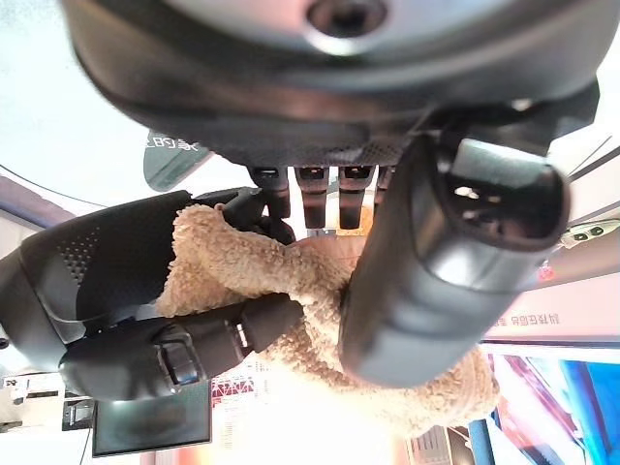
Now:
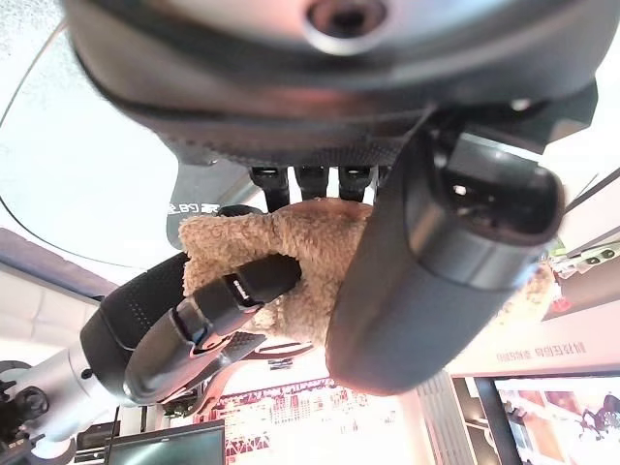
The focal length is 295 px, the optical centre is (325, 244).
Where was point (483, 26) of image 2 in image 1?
on the gripper
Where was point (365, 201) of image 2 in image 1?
hidden
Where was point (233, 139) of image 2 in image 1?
on the gripper
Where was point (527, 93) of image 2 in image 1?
on the gripper
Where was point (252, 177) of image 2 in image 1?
on the gripper
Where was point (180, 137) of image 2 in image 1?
on the gripper
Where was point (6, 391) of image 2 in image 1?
out of view
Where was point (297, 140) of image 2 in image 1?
on the gripper
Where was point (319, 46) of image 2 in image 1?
on the gripper
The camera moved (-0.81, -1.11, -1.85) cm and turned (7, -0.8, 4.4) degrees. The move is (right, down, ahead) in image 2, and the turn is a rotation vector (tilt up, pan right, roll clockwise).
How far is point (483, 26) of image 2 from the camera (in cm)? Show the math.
In image 1: it moves with the camera, so can't triangulate
Depth ~ 4.0 cm
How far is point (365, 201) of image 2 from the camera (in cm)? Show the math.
In image 1: hidden, so can't triangulate
Depth ~ 15.0 cm
